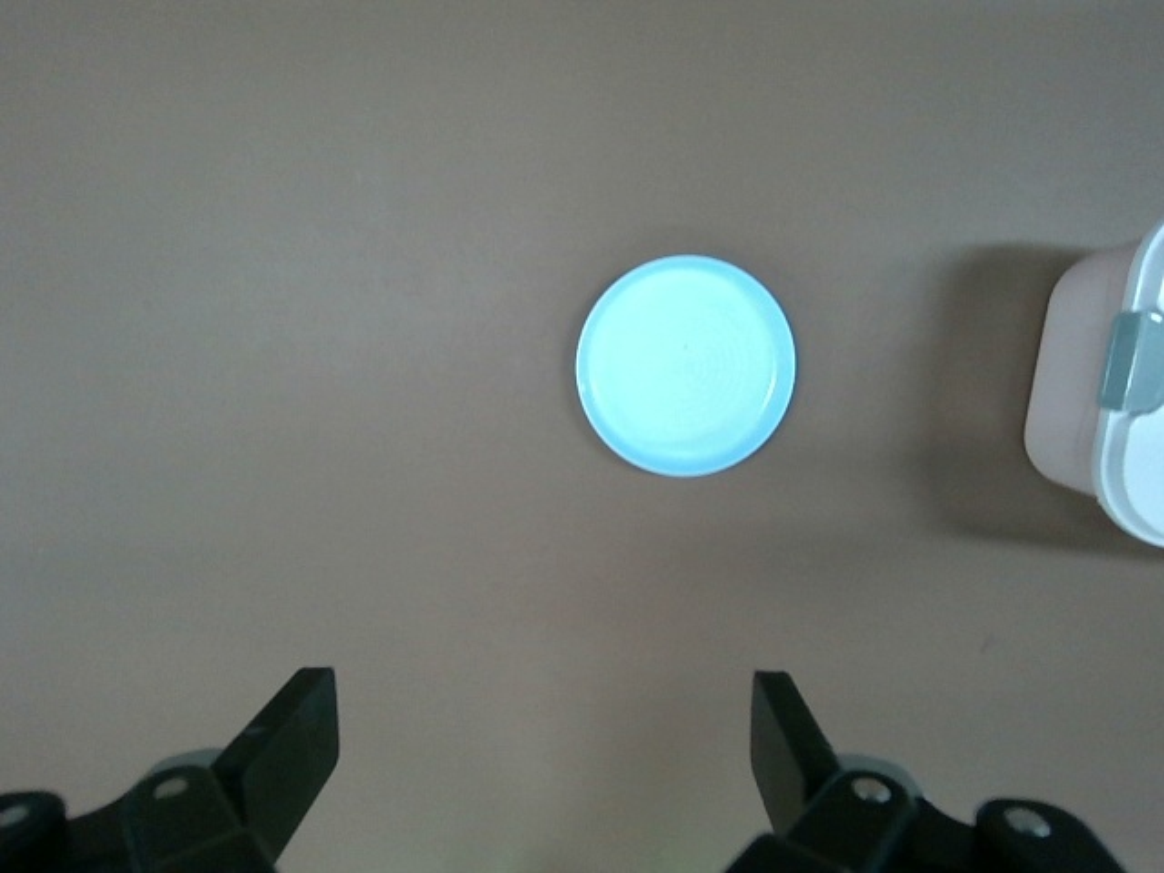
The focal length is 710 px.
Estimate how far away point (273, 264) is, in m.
0.624
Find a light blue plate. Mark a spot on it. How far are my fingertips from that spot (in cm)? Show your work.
Where the fingertips would meet: pixel (543, 710), depth ≈ 16.4 cm
Light blue plate: pixel (684, 346), depth ≈ 61.2 cm
Forward = object depth - fingertip depth = 61.2 - 16.4 = 44.8 cm
Right of the fingertips ≈ 9.4 cm
Down from the fingertips ≈ -14.7 cm
Distance = sqrt(forward^2 + right^2 + down^2) = sqrt(44.8^2 + 9.4^2 + (-14.7)^2) = 48.1 cm
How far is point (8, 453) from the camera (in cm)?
65.5
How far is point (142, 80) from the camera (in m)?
0.609
